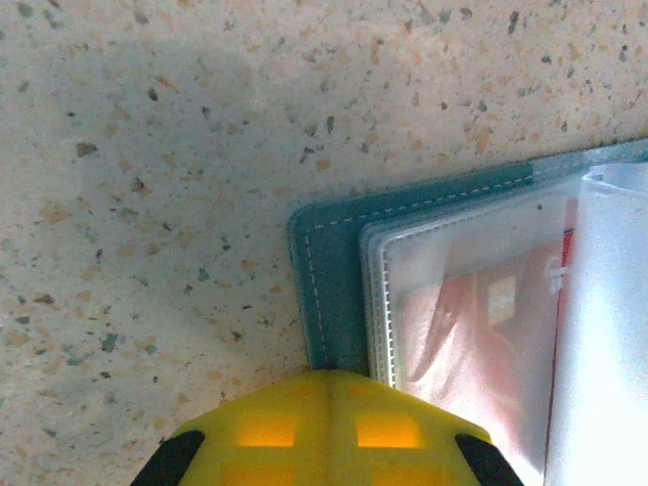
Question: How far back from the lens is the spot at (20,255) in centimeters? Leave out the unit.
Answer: 6

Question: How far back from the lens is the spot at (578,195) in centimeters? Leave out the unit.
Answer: 10

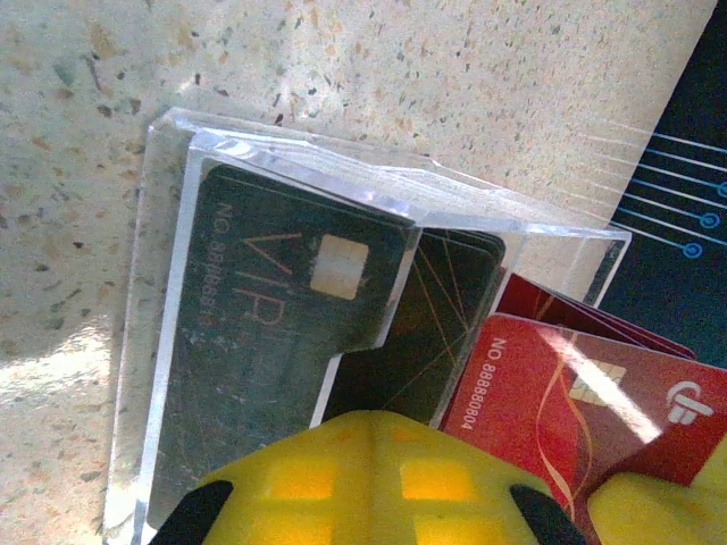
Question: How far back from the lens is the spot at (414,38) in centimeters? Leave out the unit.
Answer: 12

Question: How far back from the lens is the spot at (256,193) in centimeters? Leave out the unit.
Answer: 8

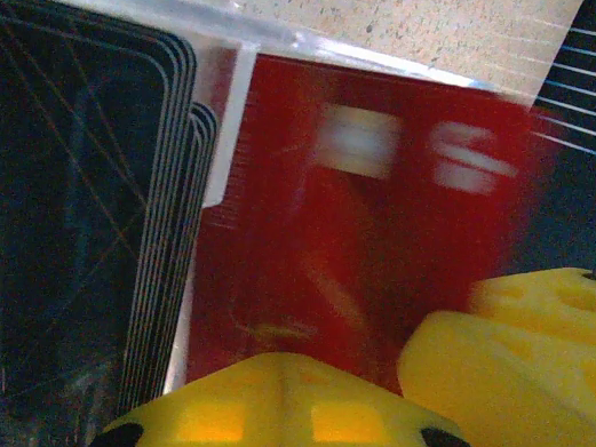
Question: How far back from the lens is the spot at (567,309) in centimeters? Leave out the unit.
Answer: 8

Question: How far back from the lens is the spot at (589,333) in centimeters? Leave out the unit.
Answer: 8

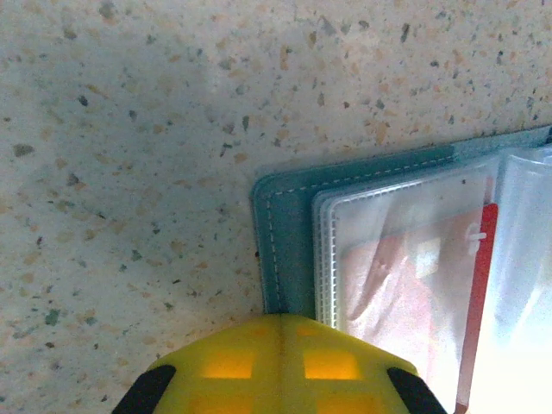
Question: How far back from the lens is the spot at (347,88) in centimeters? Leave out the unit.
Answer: 8

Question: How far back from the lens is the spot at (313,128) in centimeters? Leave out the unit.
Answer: 8

